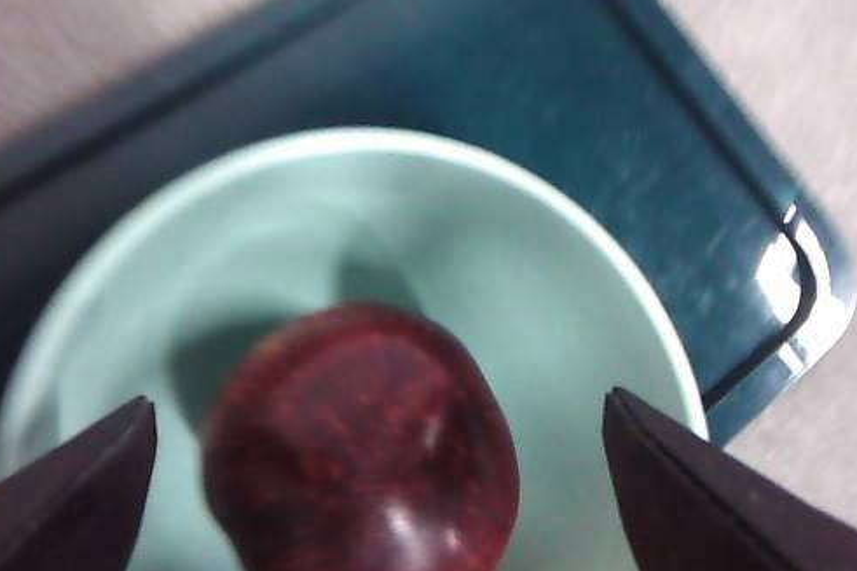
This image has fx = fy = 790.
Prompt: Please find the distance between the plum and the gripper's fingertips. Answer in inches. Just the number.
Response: 0.6

